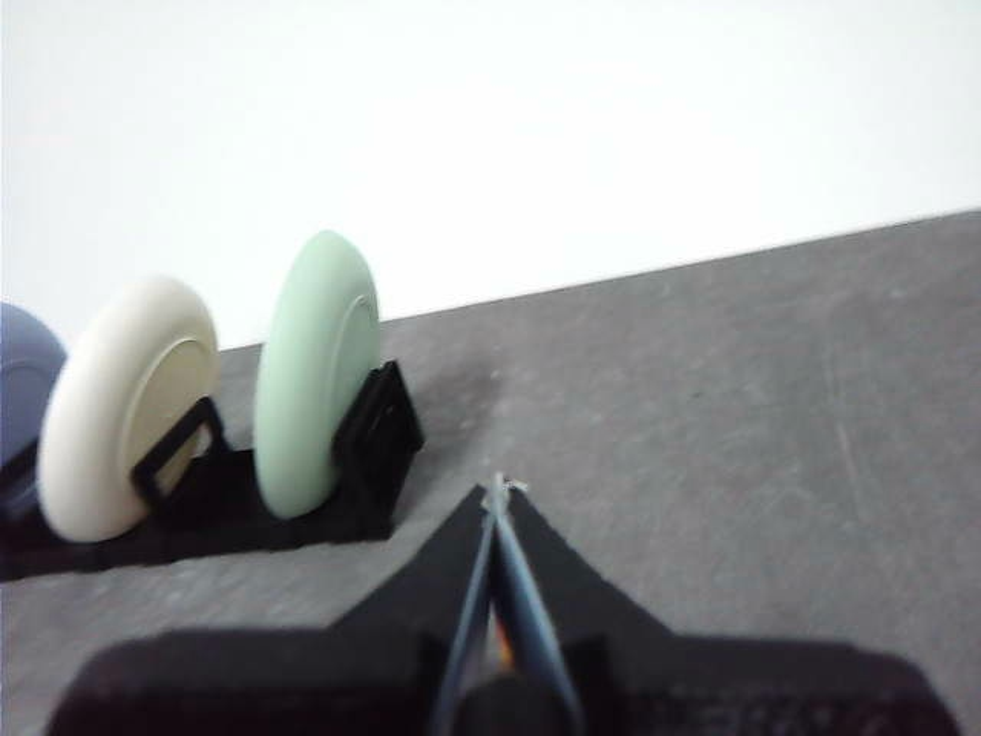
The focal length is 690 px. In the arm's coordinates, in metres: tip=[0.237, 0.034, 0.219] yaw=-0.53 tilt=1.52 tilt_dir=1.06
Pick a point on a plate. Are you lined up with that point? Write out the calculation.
Plate: pixel (322, 351)
Spot straight below the gripper: below the picture
Offset right in the picture ≈ -0.122 m
Offset up in the picture ≈ 0.264 m
Picture right, in the arm's axes = (cos(yaw), sin(yaw)) = (cos(-0.53), sin(-0.53)) = (0.863, -0.506)
Picture up, in the arm's axes = (-sin(yaw), cos(yaw)) = (0.506, 0.863)
Move = offset right * picture right + offset up * picture up = -0.122 * (0.863, -0.506) + 0.264 * (0.506, 0.863) = (0.028, 0.290) m
New position = tip + move = (0.237, 0.034) + (0.028, 0.290) = (0.265, 0.324) m
Length of the move = sqrt(0.028^2 + 0.290^2) = 0.291 m
Lined up (within 0.02 m)? 0.291 >= 0.02, so no
